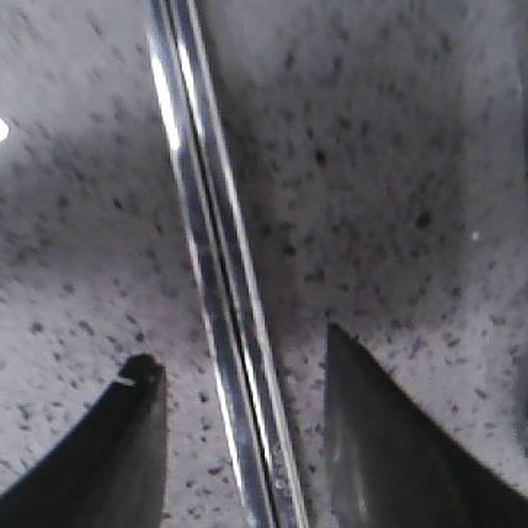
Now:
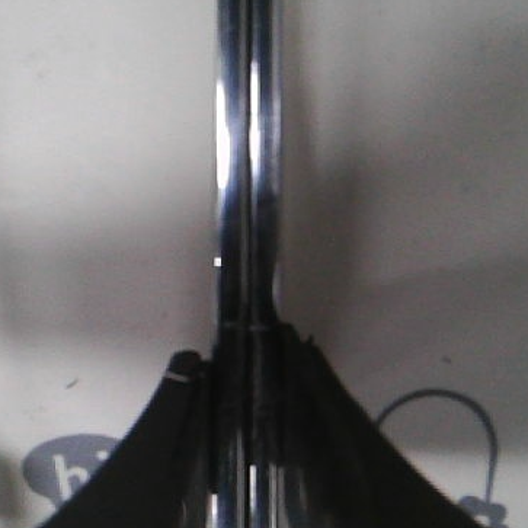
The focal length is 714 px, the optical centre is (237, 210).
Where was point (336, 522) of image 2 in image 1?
on the gripper
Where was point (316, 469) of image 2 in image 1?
on the gripper
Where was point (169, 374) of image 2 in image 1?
on the gripper
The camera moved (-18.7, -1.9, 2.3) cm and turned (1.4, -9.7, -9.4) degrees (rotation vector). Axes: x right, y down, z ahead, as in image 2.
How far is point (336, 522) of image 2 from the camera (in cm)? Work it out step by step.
In image 1: it moves with the camera, so can't triangulate
Depth by eye ≈ 7.3 cm
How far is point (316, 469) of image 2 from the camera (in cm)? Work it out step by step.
In image 1: it moves with the camera, so can't triangulate
Depth by eye ≈ 8.6 cm
